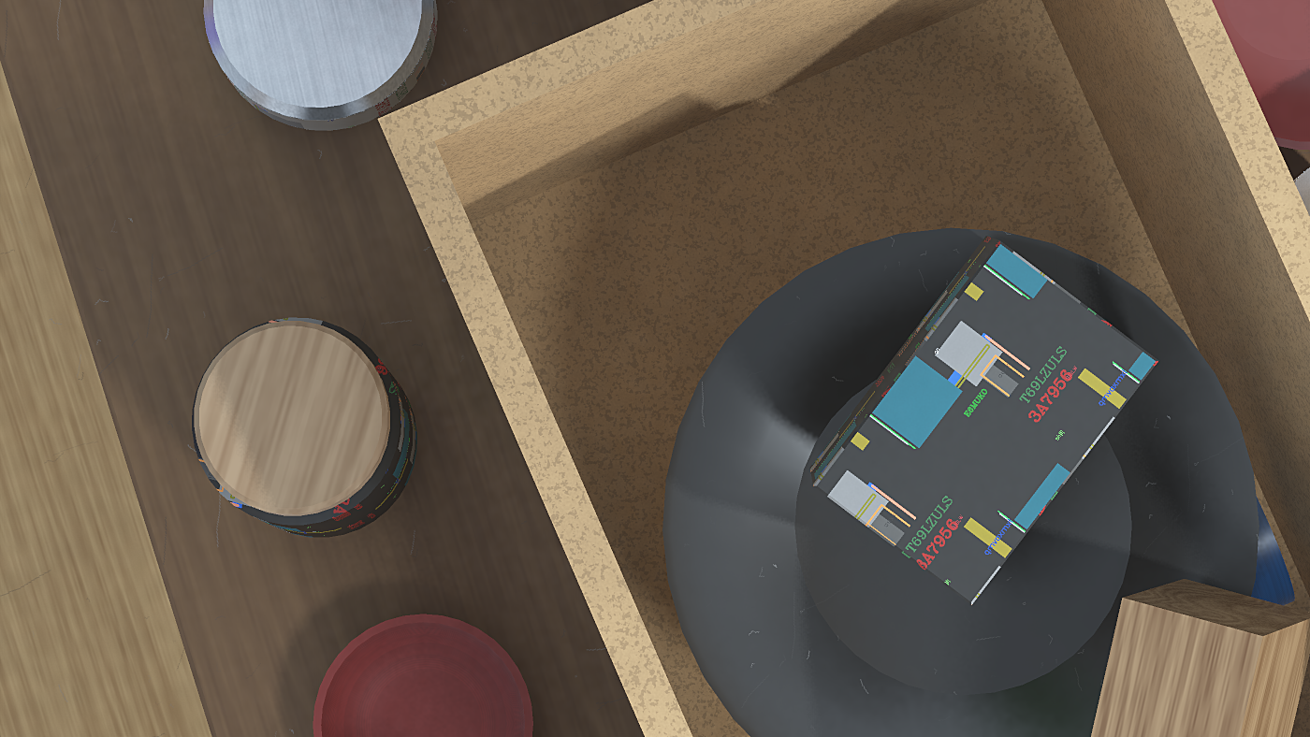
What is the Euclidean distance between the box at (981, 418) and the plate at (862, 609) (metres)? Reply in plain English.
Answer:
Measured in 3D, the distance from the box at (981, 418) to the plate at (862, 609) is 0.13 m.
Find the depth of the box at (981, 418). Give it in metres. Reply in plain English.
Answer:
The box at (981, 418) is at a depth of 1.25 m.
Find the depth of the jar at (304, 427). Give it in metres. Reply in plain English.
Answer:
From the lens, the jar at (304, 427) is about 1.32 m away.
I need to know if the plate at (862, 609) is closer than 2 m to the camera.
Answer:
yes
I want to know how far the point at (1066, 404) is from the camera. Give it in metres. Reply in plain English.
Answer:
The camera's distance to the point at (1066, 404) comes out to 1.25 m.
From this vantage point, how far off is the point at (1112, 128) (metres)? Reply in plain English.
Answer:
The camera sees the point at (1112, 128) at a depth of 1.43 m.
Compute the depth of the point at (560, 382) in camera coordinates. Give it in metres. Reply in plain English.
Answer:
The image puts the point at (560, 382) at a depth of 1.45 m.
